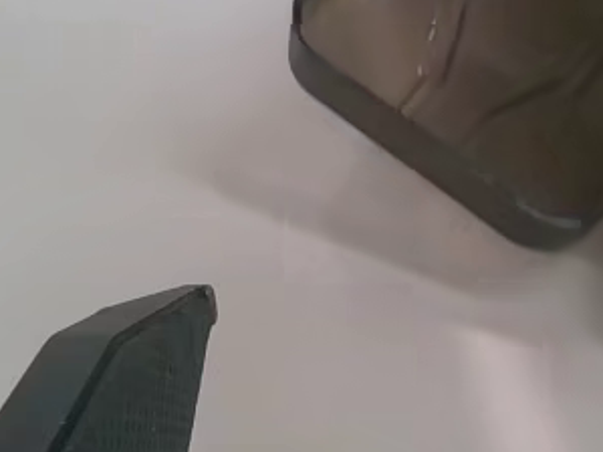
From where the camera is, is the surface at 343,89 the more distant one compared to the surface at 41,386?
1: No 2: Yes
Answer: 2
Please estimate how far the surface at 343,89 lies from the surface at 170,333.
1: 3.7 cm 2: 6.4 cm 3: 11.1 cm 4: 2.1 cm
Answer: 3
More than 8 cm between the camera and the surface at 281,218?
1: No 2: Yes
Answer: 2
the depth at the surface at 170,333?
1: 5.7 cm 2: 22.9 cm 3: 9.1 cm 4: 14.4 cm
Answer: 3
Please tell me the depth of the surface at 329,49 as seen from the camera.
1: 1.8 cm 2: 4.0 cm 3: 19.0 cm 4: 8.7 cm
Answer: 3
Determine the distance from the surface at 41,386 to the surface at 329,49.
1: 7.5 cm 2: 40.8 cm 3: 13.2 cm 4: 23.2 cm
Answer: 3
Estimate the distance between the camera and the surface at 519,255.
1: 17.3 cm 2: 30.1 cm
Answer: 1
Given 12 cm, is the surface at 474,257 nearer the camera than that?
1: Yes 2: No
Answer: 2
